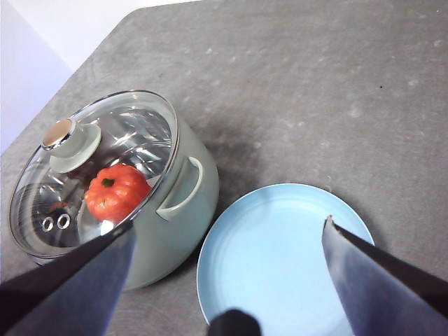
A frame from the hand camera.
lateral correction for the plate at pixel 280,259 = right
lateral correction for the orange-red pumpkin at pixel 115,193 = left
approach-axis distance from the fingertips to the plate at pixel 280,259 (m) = 0.190
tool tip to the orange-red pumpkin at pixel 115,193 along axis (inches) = 9.3
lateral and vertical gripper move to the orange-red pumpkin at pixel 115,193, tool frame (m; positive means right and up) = [-0.140, -0.099]
